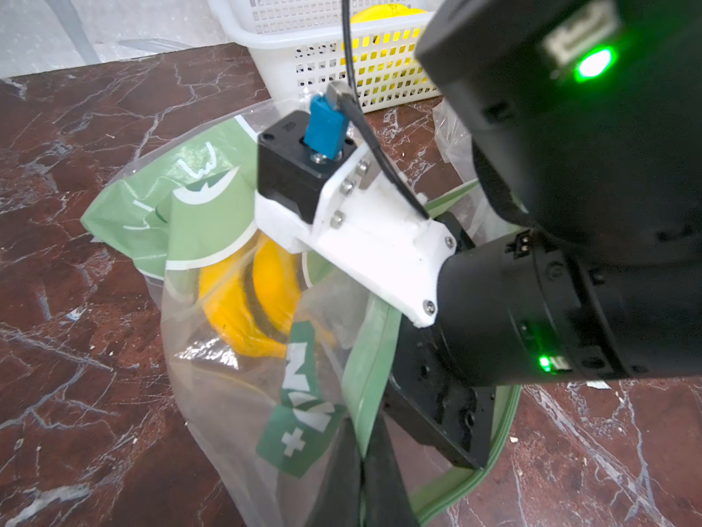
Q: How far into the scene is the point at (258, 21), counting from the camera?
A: 41.0 centimeters
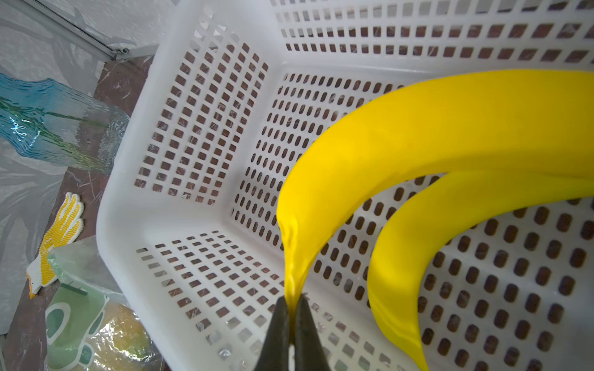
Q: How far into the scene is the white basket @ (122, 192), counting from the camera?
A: 17.7 centimeters
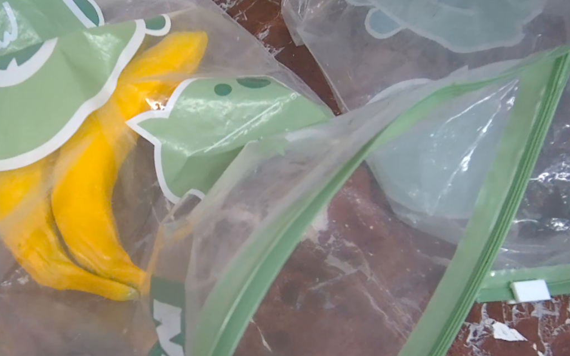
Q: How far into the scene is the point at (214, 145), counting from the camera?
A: 19.8 centimeters
